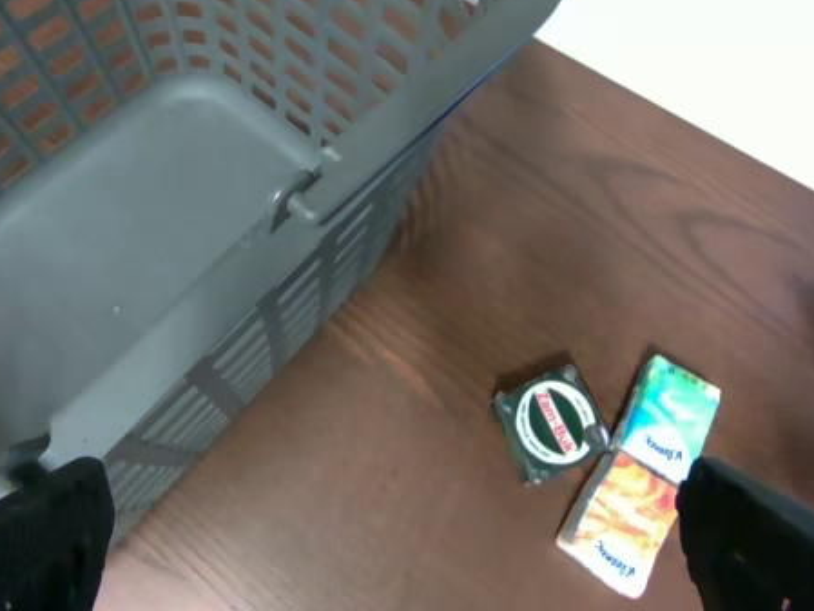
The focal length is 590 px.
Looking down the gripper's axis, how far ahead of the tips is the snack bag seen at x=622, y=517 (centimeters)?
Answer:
20.1
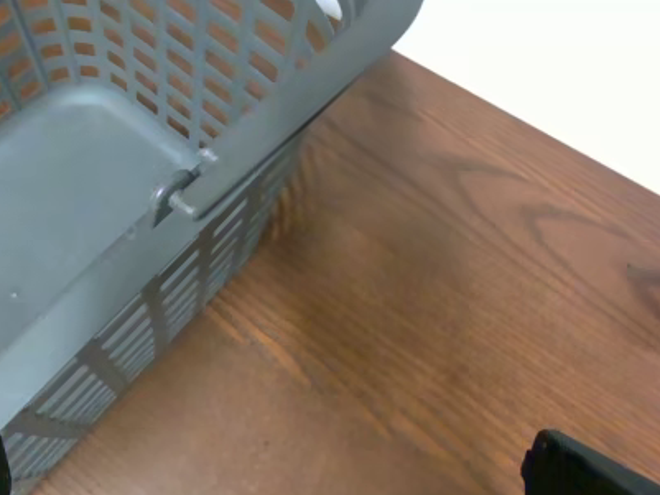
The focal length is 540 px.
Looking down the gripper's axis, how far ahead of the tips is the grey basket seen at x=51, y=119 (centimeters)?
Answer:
40.3
